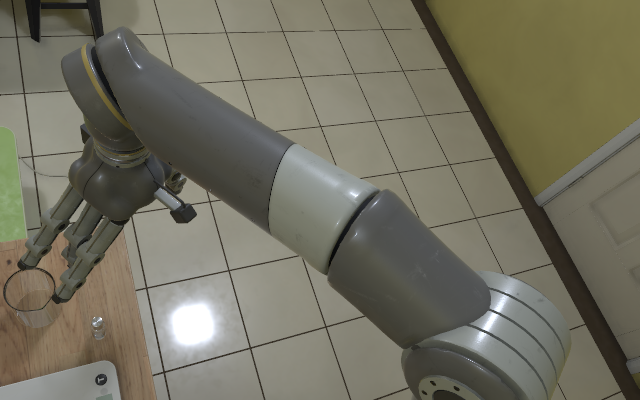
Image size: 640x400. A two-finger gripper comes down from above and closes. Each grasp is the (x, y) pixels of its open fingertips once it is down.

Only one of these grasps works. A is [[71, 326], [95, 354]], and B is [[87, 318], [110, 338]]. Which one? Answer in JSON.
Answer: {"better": "B", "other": "misses"}

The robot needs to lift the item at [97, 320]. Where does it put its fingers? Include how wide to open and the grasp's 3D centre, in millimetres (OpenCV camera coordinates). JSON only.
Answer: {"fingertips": [[84, 332], [111, 325]], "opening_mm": 42, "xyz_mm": [-361, 210, 852]}

